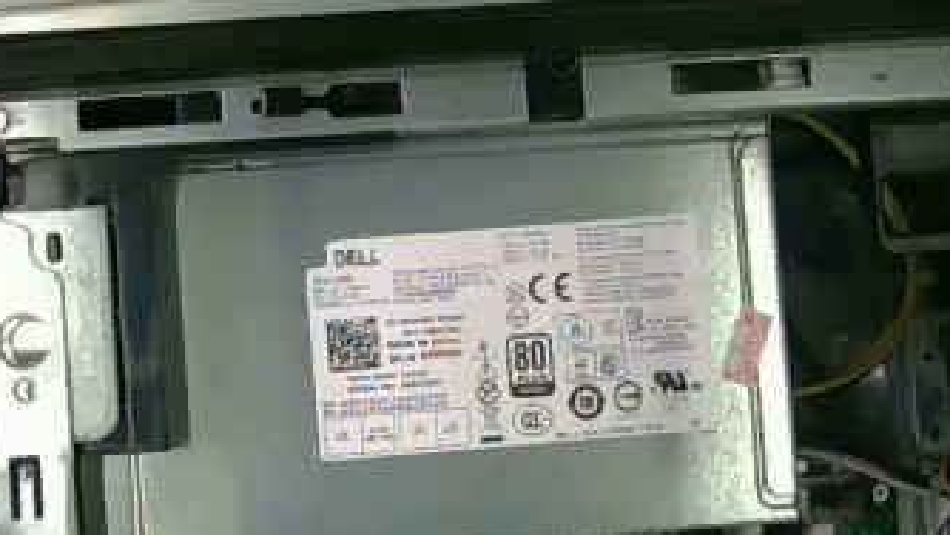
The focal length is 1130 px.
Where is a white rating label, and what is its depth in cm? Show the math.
Location: (470, 340)
Endpoints: (314, 353), (702, 320)
Size in the image = sqrt((702 - 314)^2 + (353 - 320)^2) = 389 px
Physical size ≈ 7.6 cm
Distance = focal length * physical size / size in the image = 1130 * 7.6 / 389 = 22.1 cm
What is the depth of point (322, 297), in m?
0.220
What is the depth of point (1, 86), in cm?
20.8
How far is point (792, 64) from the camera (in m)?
0.216
